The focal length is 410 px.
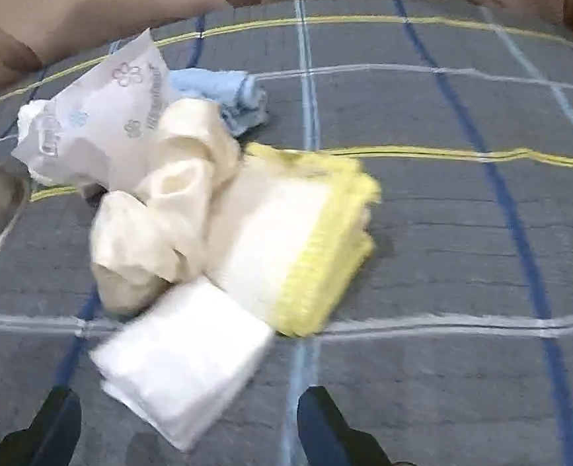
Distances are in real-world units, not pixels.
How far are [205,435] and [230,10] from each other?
414 mm

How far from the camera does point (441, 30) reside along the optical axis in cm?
34.3

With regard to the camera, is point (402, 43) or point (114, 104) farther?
point (402, 43)

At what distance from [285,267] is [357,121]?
0.140m

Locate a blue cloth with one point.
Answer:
(225, 93)

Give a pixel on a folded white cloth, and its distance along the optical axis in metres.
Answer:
(184, 360), 0.134 metres

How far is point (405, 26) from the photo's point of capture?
35.0 centimetres

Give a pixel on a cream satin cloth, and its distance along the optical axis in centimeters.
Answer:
[171, 208], 14.3 centimeters

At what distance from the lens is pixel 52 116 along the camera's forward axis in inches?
5.56

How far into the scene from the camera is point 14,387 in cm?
14.8

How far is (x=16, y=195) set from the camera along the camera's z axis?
252 millimetres

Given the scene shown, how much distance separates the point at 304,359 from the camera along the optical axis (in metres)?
0.148

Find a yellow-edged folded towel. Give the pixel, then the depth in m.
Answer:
(296, 242), 0.150 m

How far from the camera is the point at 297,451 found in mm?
123

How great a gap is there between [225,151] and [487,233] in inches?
4.96

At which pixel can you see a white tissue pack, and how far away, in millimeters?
[98,122], 148 millimeters

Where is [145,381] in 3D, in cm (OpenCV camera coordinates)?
(-4.7, 5.1, 12.7)

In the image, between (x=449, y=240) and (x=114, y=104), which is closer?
(x=114, y=104)

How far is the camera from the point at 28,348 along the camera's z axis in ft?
0.535

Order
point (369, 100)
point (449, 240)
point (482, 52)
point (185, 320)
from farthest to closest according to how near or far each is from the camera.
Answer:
point (482, 52), point (369, 100), point (449, 240), point (185, 320)

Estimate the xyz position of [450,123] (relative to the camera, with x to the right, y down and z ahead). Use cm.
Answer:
(10.8, -7.1, 24.2)

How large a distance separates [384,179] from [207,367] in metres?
0.134
